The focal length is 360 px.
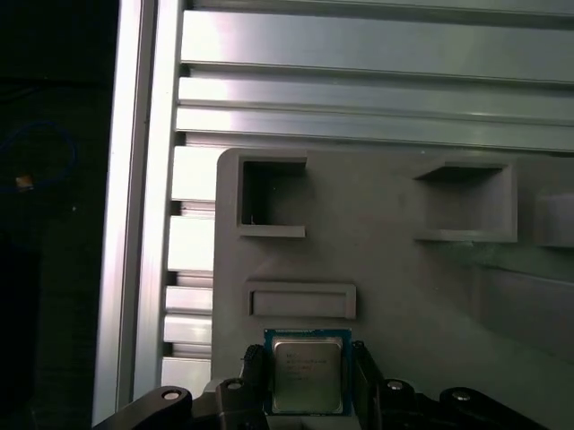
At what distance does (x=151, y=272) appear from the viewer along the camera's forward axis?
0.657 ft

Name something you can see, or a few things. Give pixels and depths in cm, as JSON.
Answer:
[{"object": "cpu", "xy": [308, 374], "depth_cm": 14.3}]

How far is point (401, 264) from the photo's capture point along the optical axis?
0.633ft

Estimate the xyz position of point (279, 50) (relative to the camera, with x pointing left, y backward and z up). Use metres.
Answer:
(0.005, -0.204, 0.098)

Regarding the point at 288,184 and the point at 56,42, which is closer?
the point at 288,184

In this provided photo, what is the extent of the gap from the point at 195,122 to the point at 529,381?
0.235 m

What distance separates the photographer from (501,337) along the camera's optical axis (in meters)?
0.192

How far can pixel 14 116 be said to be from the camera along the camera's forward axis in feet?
3.458

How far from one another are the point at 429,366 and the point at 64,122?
3.951 ft

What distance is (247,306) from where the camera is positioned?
182 millimetres

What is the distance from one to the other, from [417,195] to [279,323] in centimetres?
10.3

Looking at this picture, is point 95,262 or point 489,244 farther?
point 95,262

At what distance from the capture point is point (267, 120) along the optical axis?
0.203m

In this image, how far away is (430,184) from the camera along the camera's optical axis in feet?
0.636

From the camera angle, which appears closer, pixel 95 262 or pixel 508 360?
pixel 508 360

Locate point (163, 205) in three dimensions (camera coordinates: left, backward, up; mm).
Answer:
(70, -201, 8)

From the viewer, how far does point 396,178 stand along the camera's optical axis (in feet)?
0.638

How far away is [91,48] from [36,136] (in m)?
0.314
